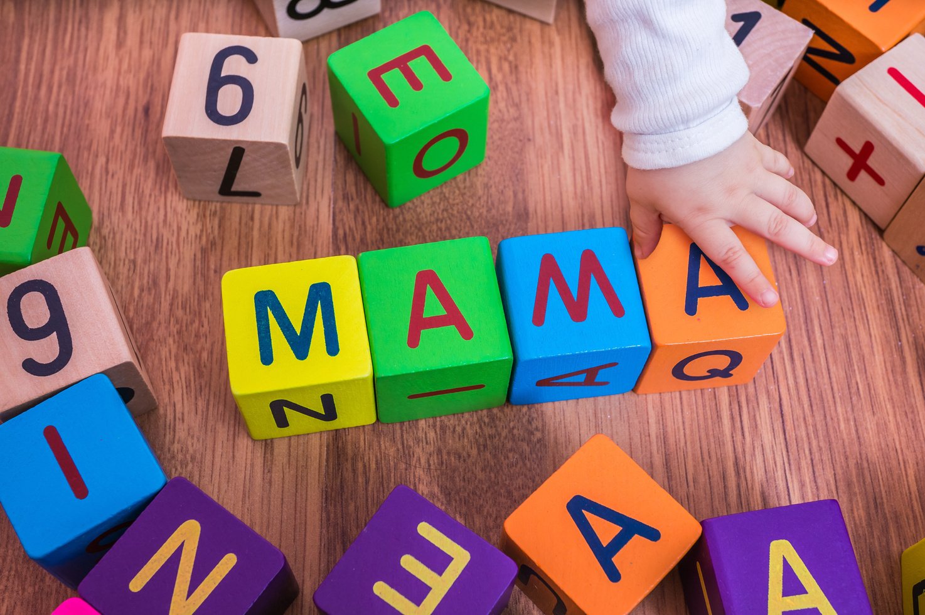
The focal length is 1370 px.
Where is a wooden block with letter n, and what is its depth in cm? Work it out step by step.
Location: (191, 562)
Edge pixels: (101, 560), (288, 566)
Size in the image = √((288 − 101)² + (566 − 560)²) = 187 px
Actual size ≈ 6.3 cm
Depth = focal length × actual size ÷ size in the image = 1370 × 6.3 ÷ 187 = 46.2 cm
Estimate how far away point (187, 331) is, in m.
0.543
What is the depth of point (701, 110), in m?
0.519
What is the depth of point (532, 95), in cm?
60.4
